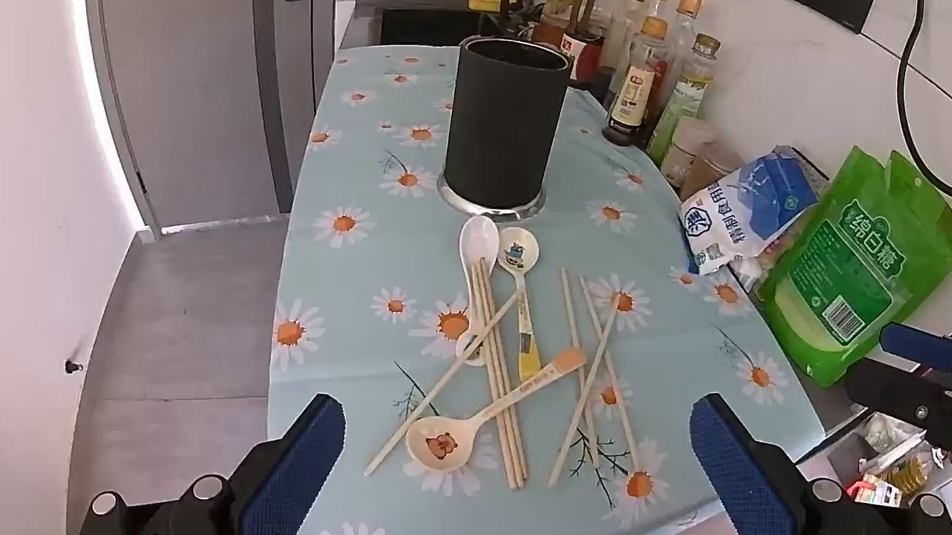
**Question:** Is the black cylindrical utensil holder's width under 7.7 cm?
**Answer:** no

